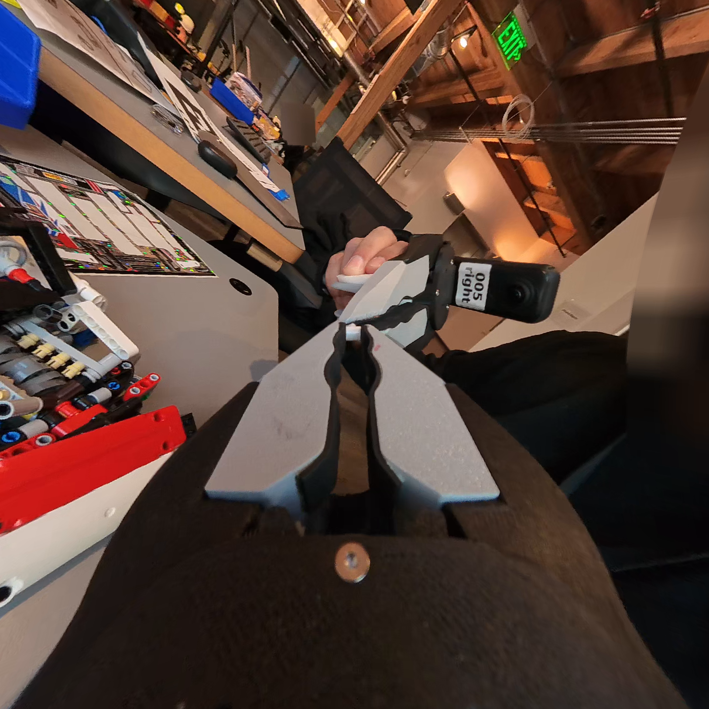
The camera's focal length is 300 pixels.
How far off is the partly built Lego model seen at <57, 380> from whoever took this picture (mm)? Tell me briefly.
Close to 149 millimeters.
In this picture, how far from the camera is the blue bin seen at <15, 65> (mm)? Tell me briefly.
Approximately 261 millimeters.
Tell which is farther away: the surface at <535, 105> or the surface at <125, 245>. Tell me briefly.
The surface at <535, 105> is further away.
